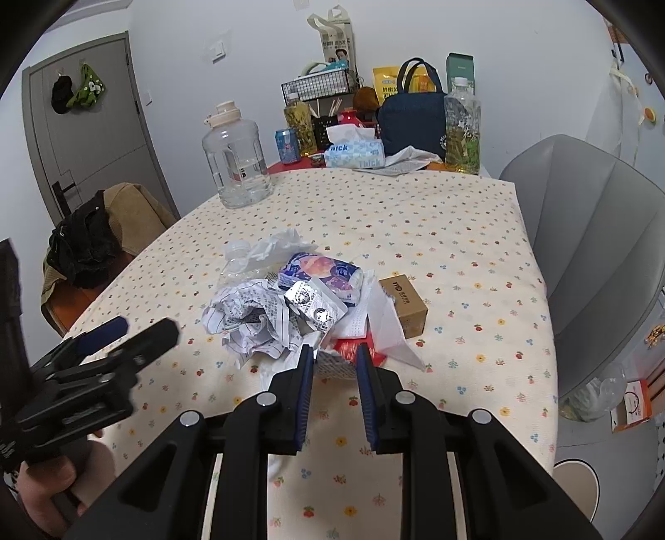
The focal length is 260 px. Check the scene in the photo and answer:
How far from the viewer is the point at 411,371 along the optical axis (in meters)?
0.179

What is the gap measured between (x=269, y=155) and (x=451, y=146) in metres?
0.888

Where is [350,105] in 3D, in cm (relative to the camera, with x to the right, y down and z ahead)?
(6.3, -64.0, 74.6)

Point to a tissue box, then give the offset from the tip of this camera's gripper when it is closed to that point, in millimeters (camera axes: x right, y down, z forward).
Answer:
[354, 153], offset (48, -336, 393)

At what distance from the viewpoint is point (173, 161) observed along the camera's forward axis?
1305 mm

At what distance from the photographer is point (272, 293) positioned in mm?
173

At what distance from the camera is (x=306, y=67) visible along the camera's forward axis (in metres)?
0.691

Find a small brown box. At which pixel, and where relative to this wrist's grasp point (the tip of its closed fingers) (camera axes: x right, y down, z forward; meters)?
[405, 305], offset (0.054, -0.021, 0.060)

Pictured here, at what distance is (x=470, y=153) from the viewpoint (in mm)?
449

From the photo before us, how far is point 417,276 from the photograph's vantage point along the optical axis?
0.255 m

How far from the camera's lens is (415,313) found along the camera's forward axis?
0.184m

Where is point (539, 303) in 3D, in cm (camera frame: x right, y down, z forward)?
(21.3, 1.9, 19.8)

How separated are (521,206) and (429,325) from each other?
0.483 metres

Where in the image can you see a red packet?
(350,351)

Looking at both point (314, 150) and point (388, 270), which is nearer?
point (388, 270)

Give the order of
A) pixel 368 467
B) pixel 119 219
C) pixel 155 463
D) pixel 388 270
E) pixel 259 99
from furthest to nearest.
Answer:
pixel 259 99, pixel 119 219, pixel 388 270, pixel 368 467, pixel 155 463

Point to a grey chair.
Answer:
(595,232)

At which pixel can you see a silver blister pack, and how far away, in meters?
[312, 303], 0.179 meters

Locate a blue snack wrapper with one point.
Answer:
(321,274)

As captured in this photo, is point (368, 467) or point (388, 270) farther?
point (388, 270)

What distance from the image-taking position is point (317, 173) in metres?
0.548

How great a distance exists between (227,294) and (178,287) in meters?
0.192

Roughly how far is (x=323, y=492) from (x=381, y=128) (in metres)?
0.722
